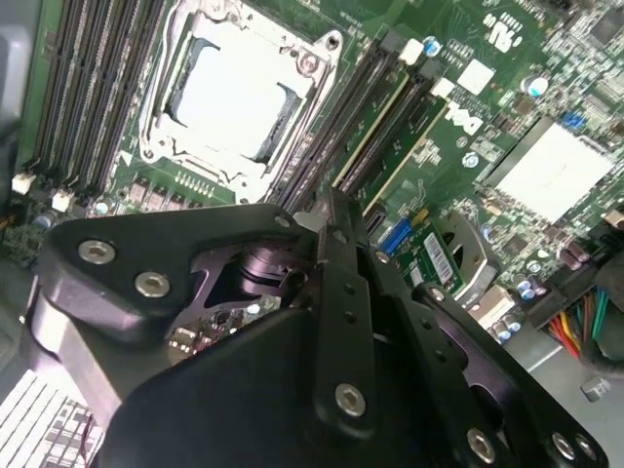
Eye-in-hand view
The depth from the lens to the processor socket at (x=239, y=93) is 18.0 cm.
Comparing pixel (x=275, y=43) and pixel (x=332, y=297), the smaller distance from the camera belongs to pixel (x=332, y=297).
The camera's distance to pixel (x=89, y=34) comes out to 17.2 cm.
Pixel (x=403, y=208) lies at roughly 22.0 cm from the camera.
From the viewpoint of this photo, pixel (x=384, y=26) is 17.1 cm away.
